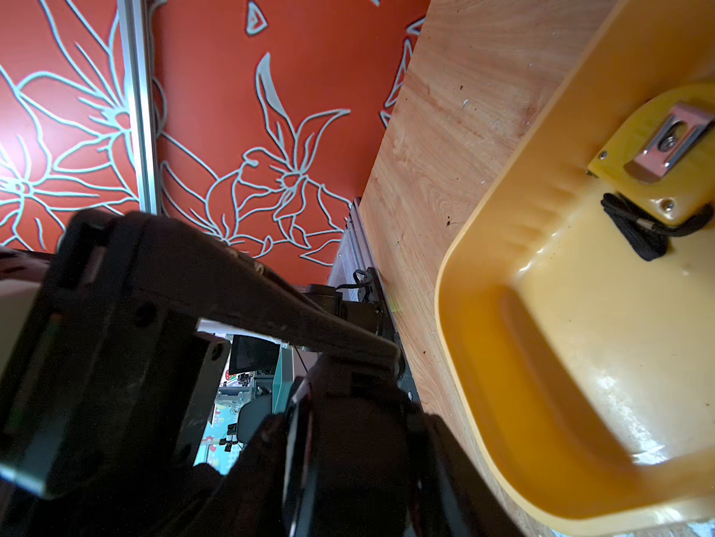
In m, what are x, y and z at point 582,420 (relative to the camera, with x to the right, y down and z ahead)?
(0.141, 0.088, 0.188)

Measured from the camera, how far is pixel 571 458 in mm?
183

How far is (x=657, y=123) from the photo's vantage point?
0.151 m

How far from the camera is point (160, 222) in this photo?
82 mm

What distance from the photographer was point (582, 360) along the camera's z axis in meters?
0.195

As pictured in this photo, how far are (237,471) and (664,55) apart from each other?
0.808 feet

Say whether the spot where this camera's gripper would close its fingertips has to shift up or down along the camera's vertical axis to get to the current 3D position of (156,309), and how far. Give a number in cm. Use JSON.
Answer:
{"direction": "up", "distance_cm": 3.7}

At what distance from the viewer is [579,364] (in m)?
0.196

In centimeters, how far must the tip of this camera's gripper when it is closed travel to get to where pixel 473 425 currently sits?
12.7

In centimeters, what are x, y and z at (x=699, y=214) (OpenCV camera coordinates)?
(16.2, -2.4, 14.1)

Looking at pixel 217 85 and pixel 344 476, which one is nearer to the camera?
pixel 344 476

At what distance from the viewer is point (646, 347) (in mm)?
165

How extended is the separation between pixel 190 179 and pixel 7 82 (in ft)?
0.889

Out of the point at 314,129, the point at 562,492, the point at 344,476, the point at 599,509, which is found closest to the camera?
the point at 344,476

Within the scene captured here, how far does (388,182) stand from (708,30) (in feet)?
1.332

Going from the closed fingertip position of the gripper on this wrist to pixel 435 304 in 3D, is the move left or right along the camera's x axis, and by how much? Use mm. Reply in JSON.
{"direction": "right", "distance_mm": 62}

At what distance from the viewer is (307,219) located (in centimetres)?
72.1

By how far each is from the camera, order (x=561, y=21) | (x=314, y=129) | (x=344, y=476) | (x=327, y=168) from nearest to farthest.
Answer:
(x=344, y=476)
(x=561, y=21)
(x=314, y=129)
(x=327, y=168)

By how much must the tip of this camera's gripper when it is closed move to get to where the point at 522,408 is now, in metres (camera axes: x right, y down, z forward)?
(0.111, 0.039, 0.108)

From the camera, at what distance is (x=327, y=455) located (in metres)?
0.073

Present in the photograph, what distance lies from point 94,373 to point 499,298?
25.2 centimetres

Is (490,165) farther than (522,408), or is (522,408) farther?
(490,165)

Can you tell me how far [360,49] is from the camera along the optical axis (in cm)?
52.5

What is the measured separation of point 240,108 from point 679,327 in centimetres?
62.5

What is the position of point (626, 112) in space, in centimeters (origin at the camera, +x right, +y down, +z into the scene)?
(15.4, -8.3, 16.8)

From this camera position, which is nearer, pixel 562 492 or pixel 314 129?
pixel 562 492

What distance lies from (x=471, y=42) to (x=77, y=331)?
0.435 meters
